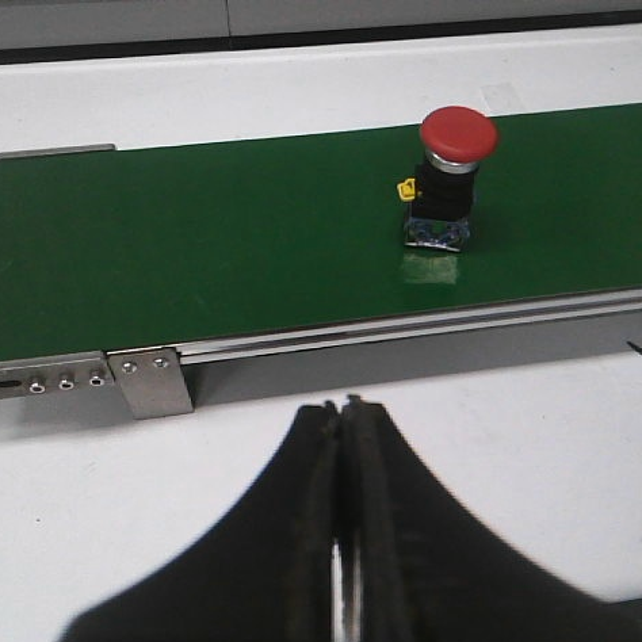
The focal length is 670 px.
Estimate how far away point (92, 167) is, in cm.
41.4
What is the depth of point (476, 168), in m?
0.345
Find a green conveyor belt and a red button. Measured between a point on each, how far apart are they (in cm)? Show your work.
Green conveyor belt: pixel (195, 243), depth ≈ 37.9 cm
Red button: pixel (457, 134), depth ≈ 33.8 cm
Difference in the image plane ≈ 15.0 cm
Depth difference = 37.9 - 33.8 = 4.1 cm
Total distance = √(difference in the image plane² + depth difference²) = √(15.0² + 4.1²) = 15.6 cm
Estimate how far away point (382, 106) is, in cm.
56.7
